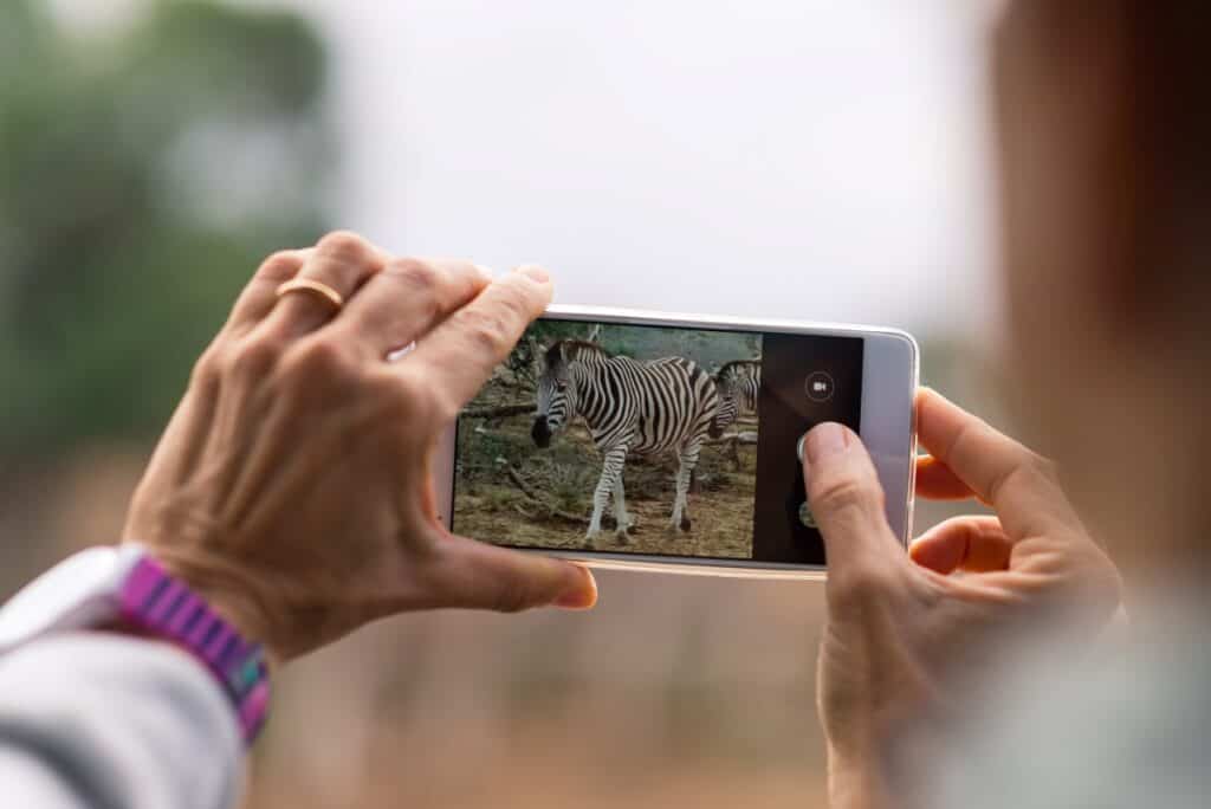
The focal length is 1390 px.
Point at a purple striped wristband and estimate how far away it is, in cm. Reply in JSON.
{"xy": [199, 639], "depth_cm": 33.6}
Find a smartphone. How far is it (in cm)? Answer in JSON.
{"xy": [674, 438], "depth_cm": 44.6}
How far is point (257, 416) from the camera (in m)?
0.370
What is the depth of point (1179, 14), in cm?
49.5
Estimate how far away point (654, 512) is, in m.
0.447
